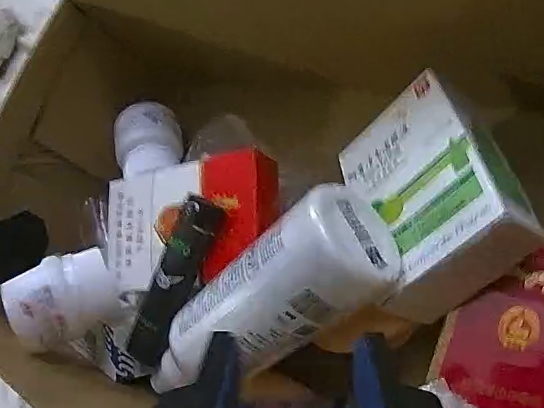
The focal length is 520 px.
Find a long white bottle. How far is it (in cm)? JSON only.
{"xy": [284, 284], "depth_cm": 15.4}
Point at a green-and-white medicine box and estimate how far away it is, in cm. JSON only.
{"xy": [446, 192], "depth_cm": 16.0}
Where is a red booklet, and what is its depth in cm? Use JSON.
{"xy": [526, 350], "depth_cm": 15.9}
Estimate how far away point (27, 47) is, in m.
0.478
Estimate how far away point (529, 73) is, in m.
0.184
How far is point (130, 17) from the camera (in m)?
0.251
